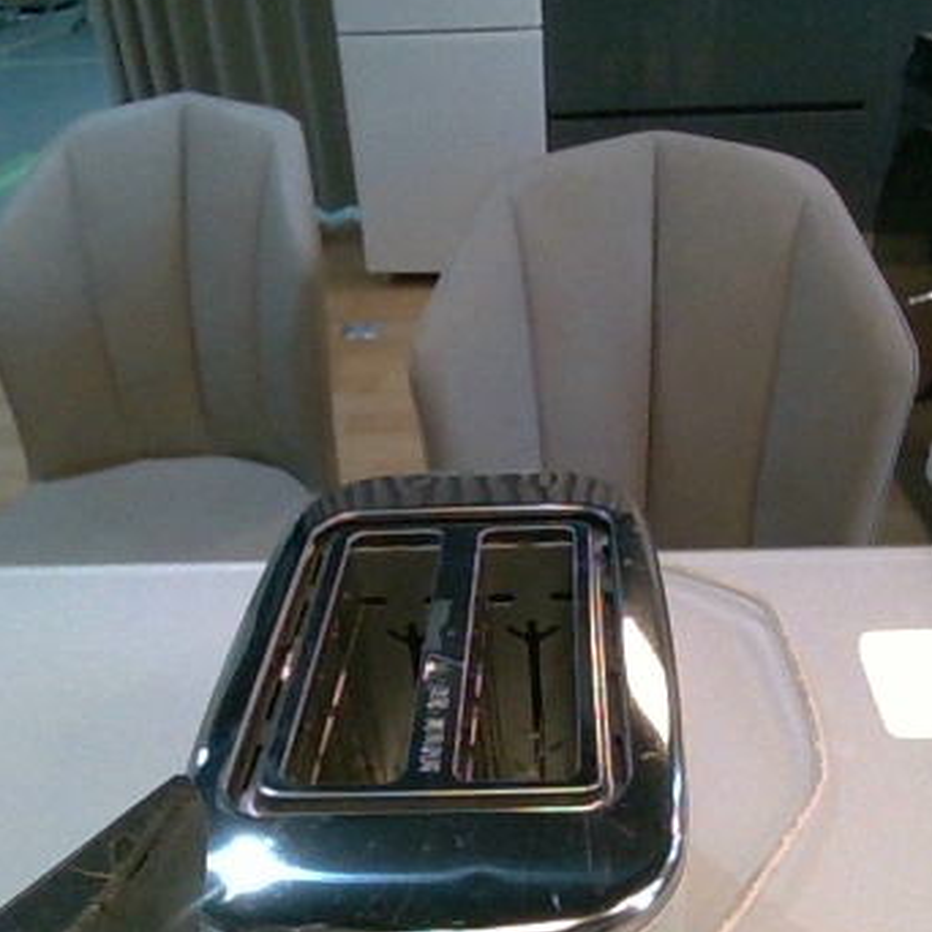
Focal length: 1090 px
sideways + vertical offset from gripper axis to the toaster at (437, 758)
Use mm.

It's 46 millimeters to the left and 142 millimeters down in the gripper's frame.

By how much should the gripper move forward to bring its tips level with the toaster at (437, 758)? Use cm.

About 18.1 centimeters along the axis.

